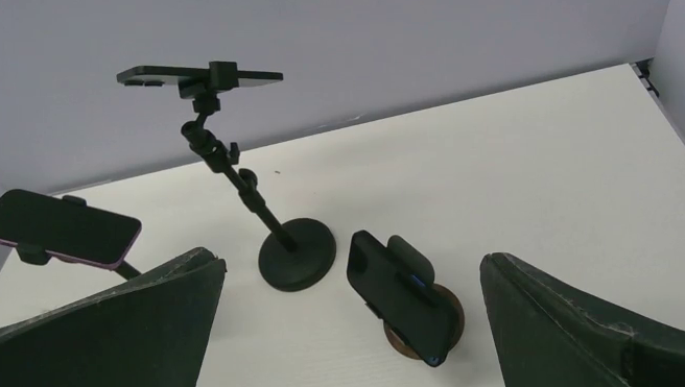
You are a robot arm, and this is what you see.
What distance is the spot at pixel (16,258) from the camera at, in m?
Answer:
0.821
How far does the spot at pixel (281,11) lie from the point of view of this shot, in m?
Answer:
0.630
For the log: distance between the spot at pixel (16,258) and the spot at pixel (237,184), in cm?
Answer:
57.0
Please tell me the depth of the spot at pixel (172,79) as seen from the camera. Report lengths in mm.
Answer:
392
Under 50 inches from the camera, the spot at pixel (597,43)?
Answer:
yes
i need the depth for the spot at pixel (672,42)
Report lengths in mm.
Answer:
617
